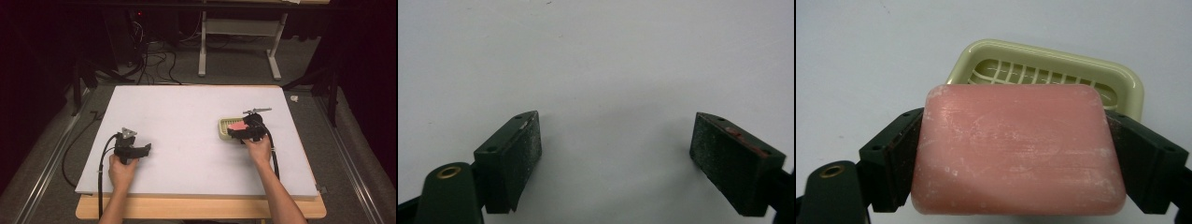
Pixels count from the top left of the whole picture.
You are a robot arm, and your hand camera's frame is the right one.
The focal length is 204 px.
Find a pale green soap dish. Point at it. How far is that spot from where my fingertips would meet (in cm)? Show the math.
Where the fingertips would meet: at (1009, 123), depth ~ 11.2 cm
Pale green soap dish: at (1057, 65), depth ~ 14.1 cm
Ahead = object depth - fingertip depth = 14.1 - 11.2 = 2.9 cm
Right of the fingertips ~ 3.5 cm
Down from the fingertips ~ -3.9 cm
Distance = sqrt(ahead**2 + right**2 + down**2) = sqrt(2.9**2 + 3.5**2 + (-3.9)**2) = 6.0 cm
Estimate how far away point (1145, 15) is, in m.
0.18
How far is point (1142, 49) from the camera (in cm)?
16.6
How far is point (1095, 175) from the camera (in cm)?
6.8
